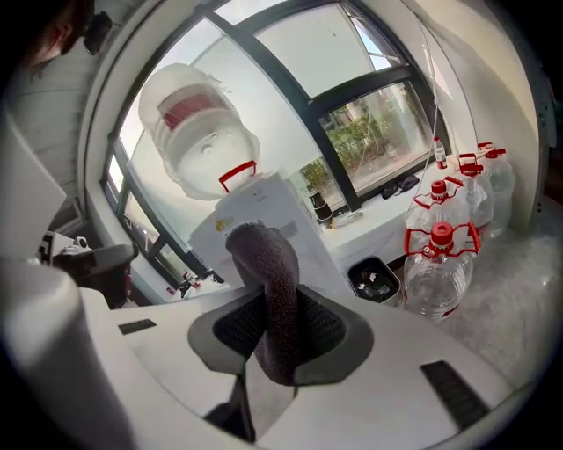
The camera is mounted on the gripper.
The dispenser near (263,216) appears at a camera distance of 267 millimeters.
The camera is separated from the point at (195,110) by 227 millimeters.
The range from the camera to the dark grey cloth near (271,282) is 93 millimeters.
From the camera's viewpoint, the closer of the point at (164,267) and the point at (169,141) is the point at (169,141).
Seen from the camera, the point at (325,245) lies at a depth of 299 millimeters.
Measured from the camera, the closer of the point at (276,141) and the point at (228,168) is the point at (228,168).
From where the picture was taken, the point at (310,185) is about 909 millimeters away.
